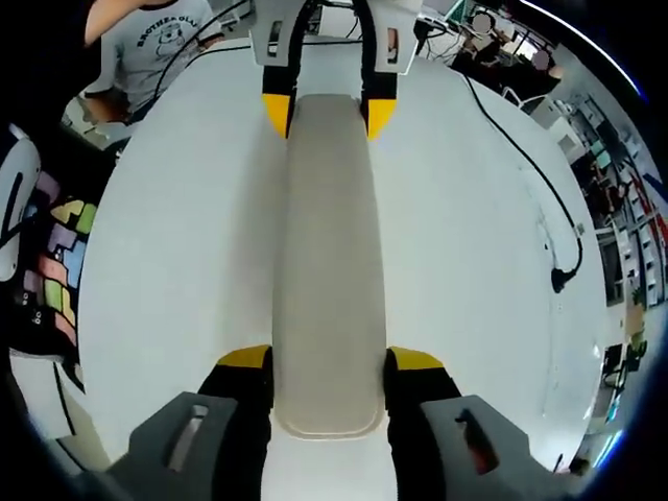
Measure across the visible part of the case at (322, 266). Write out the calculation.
Actual size ≈ 5.0 cm
Endpoints: (276, 266), (382, 266)
Apparent size = 382 − 276 = 106 px
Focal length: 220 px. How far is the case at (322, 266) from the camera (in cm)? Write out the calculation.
Distance = focal length × actual size / apparent size = 220 × 5.0 / 106 = 10.4 cm
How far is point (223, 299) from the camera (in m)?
0.14
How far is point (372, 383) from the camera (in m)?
0.09
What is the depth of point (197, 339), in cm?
12.5
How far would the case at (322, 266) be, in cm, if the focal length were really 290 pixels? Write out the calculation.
Distance = focal length × actual size / apparent size = 290 × 5.0 / 106 = 13.7 cm
